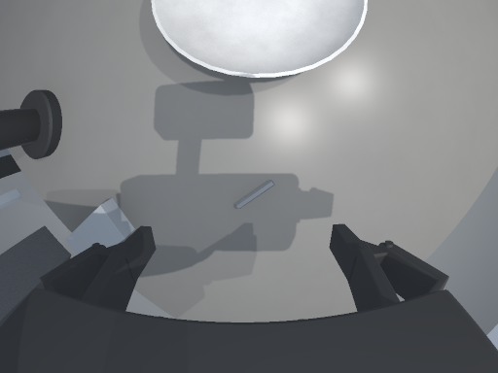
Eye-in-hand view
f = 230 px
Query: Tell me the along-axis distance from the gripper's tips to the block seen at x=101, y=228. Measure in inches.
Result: approx. 3.1 in
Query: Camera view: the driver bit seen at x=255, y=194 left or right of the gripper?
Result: right
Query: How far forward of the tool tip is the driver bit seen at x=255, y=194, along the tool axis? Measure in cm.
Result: approx. 9.1 cm
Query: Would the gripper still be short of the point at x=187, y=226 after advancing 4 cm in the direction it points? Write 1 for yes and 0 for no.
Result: 1
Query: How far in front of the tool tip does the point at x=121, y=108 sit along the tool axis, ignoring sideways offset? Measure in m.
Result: approx. 0.106 m
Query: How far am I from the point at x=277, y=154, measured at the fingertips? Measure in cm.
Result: approx. 10.6 cm
